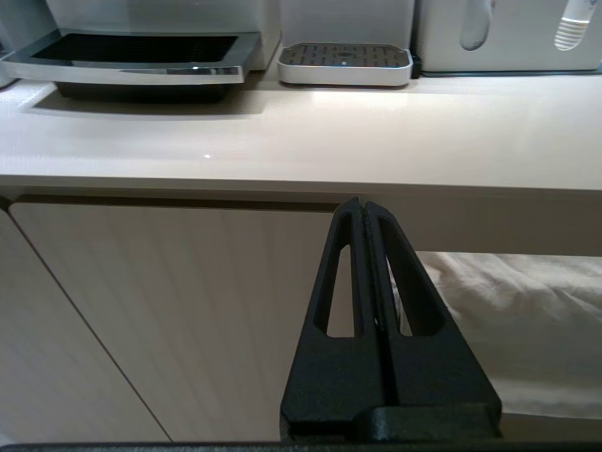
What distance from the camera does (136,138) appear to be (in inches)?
19.59

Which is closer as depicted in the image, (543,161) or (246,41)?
(543,161)

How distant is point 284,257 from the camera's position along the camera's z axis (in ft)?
1.612

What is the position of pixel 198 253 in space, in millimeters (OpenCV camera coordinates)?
(-122, 33, 501)

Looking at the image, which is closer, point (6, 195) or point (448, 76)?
point (6, 195)

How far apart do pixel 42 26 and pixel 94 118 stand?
0.769 ft

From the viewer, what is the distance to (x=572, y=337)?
0.708 m

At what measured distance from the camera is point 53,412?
2.927ft

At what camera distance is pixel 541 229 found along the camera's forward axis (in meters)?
0.433

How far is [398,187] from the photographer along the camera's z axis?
1.363ft

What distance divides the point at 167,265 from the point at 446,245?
0.339 meters

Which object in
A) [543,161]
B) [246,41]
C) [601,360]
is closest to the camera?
[543,161]

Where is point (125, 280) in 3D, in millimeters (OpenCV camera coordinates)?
(-227, 71, 550)

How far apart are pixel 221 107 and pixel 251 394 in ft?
1.661

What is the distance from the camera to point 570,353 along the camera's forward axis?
719 millimetres

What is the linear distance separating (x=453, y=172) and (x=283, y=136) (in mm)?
198

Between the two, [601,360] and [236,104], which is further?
[601,360]

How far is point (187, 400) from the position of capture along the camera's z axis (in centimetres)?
79.7

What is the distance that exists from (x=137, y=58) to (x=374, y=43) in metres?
0.340

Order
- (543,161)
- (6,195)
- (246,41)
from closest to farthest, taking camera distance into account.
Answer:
(543,161)
(6,195)
(246,41)

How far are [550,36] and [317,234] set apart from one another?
451mm

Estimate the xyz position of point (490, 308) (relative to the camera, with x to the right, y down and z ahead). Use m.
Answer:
(0.343, 0.149, 0.719)

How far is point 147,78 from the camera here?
1.679ft
